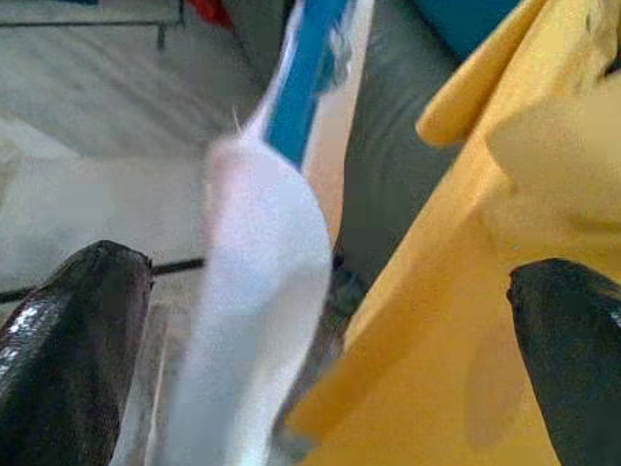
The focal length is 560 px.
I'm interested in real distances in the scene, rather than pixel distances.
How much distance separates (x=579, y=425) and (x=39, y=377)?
0.07 meters

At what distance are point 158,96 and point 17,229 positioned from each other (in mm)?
377

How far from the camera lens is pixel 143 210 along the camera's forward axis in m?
0.92

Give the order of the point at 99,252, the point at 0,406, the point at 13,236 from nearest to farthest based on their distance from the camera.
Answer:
the point at 0,406
the point at 99,252
the point at 13,236

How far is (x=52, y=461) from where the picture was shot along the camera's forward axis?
62 millimetres

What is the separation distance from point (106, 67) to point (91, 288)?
112.0cm

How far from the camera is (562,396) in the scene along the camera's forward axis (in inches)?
3.41

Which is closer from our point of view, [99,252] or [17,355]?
[17,355]

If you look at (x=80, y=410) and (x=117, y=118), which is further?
(x=117, y=118)

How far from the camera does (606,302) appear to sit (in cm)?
7.8

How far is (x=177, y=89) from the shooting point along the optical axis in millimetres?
1088

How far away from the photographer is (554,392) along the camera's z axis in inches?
3.53

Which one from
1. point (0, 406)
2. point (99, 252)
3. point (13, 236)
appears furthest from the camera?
point (13, 236)

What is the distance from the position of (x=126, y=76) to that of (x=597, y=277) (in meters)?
1.11

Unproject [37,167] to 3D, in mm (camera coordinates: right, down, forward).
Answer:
(-463, -111, 917)

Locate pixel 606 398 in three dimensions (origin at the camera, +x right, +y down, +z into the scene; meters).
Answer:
(0.039, 0.022, 0.075)

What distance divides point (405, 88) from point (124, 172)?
514mm

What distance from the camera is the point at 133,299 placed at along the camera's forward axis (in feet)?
0.30

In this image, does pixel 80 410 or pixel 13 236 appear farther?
pixel 13 236

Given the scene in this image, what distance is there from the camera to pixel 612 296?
7.9 centimetres

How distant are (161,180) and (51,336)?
932 millimetres

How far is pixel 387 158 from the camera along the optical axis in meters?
0.73

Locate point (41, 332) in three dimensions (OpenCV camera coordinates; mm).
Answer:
(-33, 12, 65)
